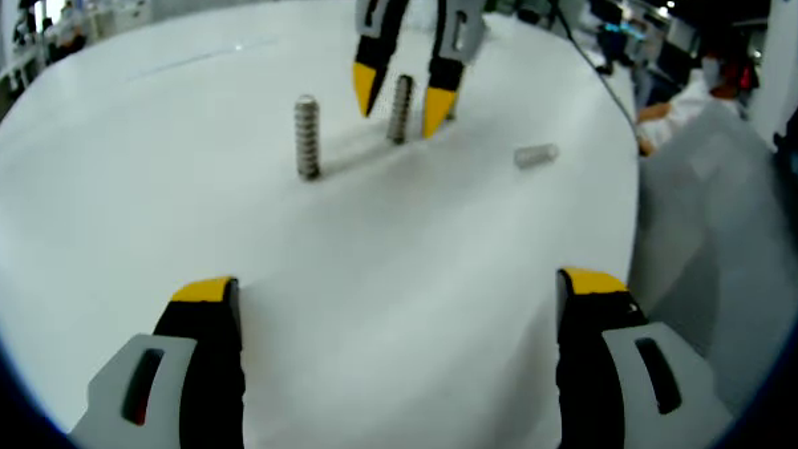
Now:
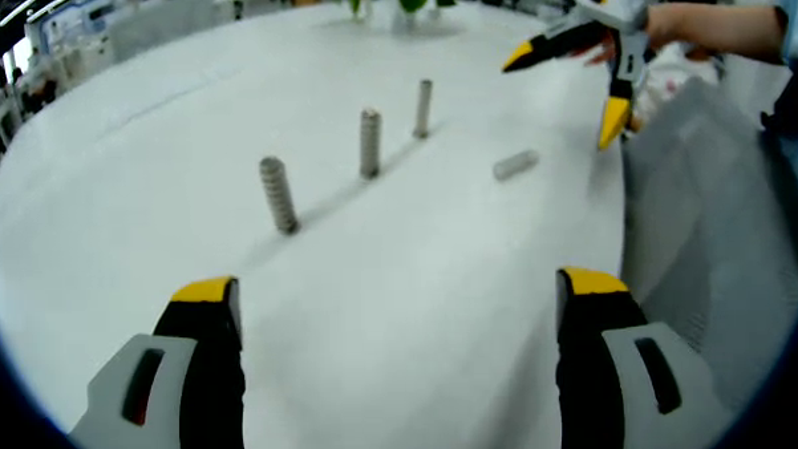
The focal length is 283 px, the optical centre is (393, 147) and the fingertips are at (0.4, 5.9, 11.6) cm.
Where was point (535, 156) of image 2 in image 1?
[556, 151]
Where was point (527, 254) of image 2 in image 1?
[540, 237]
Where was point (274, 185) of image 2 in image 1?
[306, 123]
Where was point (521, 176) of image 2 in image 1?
[541, 167]
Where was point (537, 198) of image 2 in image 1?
[553, 190]
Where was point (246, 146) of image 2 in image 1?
[276, 103]
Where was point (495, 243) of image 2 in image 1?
[511, 227]
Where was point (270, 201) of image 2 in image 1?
[298, 140]
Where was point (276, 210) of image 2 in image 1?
[302, 151]
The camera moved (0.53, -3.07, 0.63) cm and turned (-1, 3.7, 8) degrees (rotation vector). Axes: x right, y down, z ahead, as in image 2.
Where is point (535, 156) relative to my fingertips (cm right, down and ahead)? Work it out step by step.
Same point in image 1: (556, 151)
Lens distortion: too large to triangulate
Depth ≈ 25.2 cm
Right of the camera ≈ 13.9 cm
Down from the camera ≈ 0.8 cm
Offset = (right, down, depth) − fingertips = (13.9, 0.8, 25.2) − (0.4, 5.9, 11.6) = (13.5, -5.1, 13.6) cm
If I closed now, would that point be between the fingertips? no
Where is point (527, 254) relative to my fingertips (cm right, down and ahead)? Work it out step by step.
Same point in image 1: (540, 237)
Lens distortion: too large to triangulate
Depth ≈ 17.0 cm
Right of the camera ≈ 9.3 cm
Down from the camera ≈ 7.4 cm
Offset = (right, down, depth) − fingertips = (9.3, 7.4, 17.0) − (0.4, 5.9, 11.6) = (8.9, 1.5, 5.4) cm
If I closed now, would that point be between the fingertips? no
